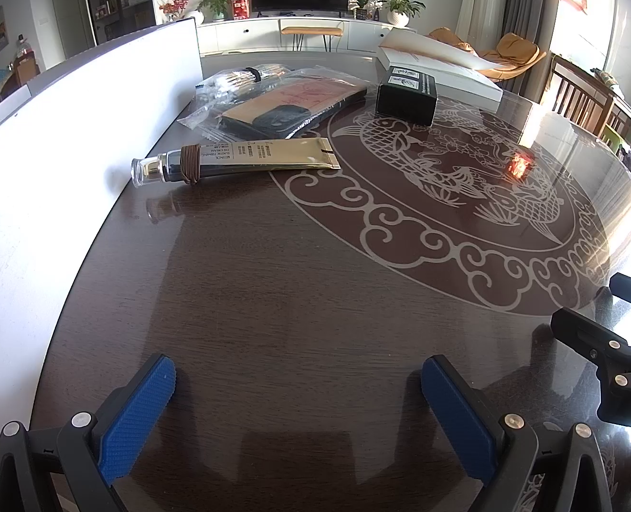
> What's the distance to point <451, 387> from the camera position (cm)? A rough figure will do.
8
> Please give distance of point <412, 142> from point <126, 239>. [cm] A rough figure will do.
23
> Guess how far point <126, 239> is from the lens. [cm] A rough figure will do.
15
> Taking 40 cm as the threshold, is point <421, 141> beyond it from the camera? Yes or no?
no
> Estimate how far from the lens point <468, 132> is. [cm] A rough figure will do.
27
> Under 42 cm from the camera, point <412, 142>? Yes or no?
yes
